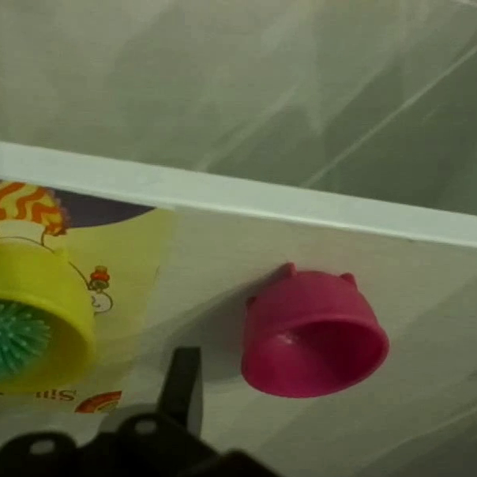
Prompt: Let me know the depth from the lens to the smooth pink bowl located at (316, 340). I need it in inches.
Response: 9.6in

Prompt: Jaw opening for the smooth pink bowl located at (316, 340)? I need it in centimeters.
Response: 5.6cm

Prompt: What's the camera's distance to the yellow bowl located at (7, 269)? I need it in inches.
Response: 7.2in

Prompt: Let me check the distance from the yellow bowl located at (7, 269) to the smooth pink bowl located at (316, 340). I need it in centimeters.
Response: 12.3cm

